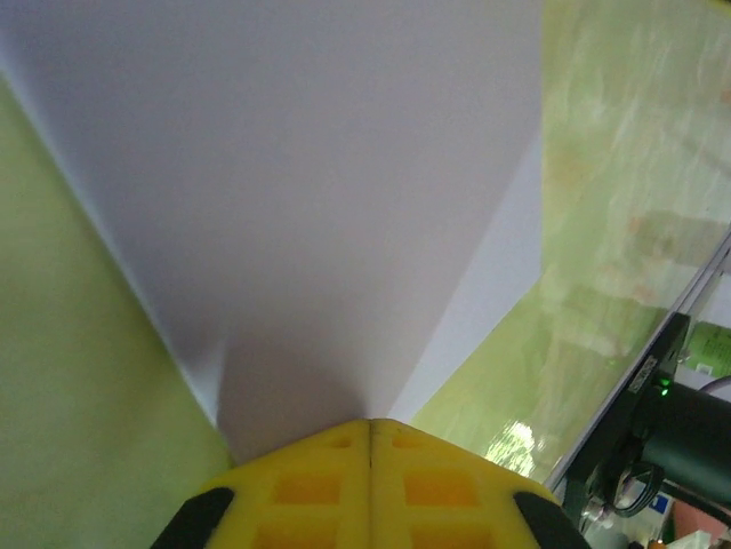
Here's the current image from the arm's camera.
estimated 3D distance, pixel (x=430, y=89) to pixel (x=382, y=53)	14 millimeters
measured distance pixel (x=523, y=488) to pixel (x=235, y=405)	44 millimeters
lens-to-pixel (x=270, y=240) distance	64 millimeters
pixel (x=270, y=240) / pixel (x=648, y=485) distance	322 millimeters
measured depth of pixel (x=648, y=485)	281 millimeters
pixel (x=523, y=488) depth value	64 millimeters
